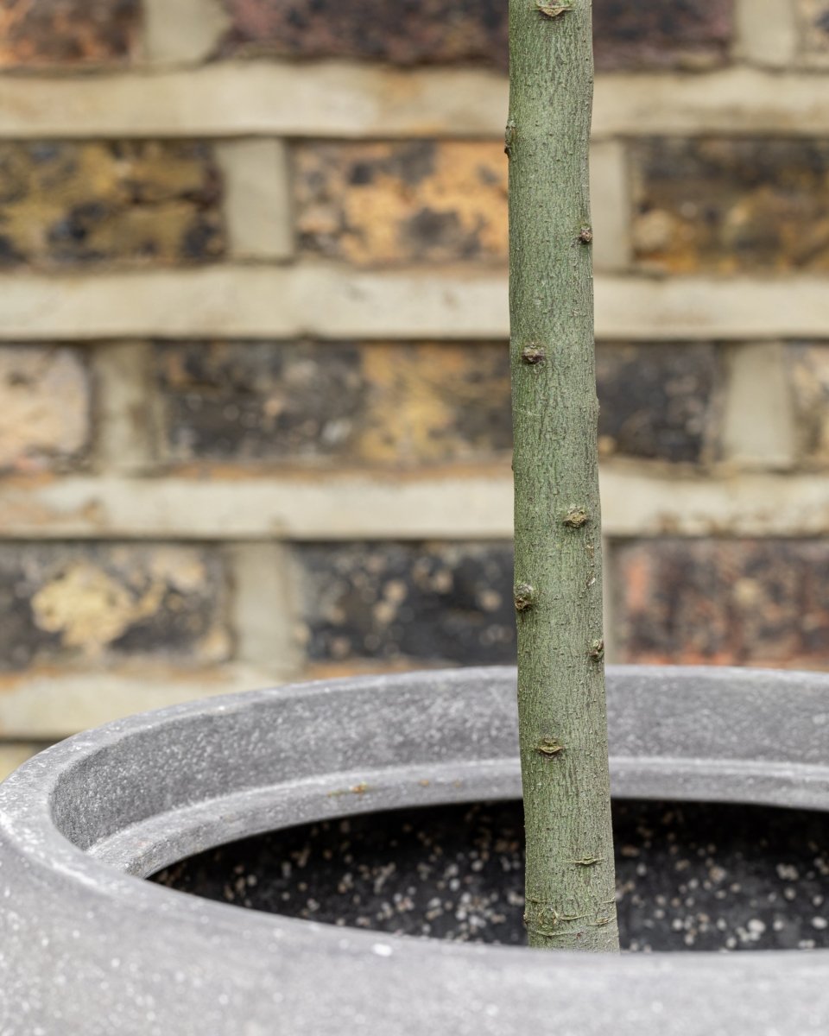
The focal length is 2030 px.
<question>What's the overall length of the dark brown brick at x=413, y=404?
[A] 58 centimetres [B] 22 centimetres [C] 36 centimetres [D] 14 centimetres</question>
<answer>B</answer>
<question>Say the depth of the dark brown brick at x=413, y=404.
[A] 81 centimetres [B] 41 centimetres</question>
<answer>A</answer>
